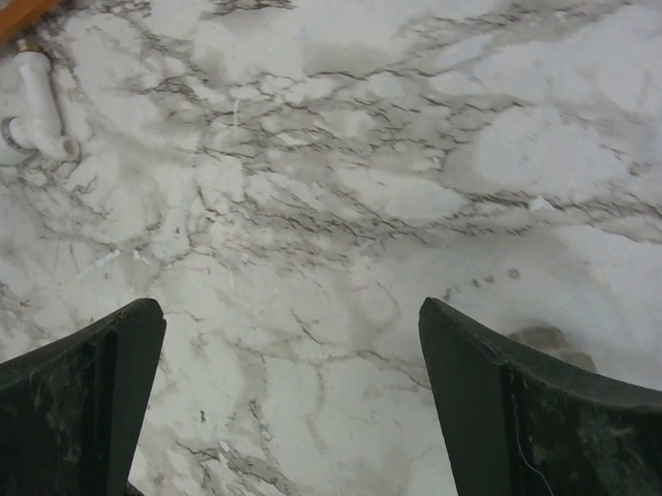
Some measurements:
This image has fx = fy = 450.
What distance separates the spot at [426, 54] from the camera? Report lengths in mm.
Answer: 249 millimeters
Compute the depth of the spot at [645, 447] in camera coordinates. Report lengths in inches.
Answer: 2.1 inches
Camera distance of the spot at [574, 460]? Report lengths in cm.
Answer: 6.5 centimeters
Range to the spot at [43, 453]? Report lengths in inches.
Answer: 3.1 inches
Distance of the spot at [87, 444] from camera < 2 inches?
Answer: no
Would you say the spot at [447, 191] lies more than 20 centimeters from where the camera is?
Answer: yes
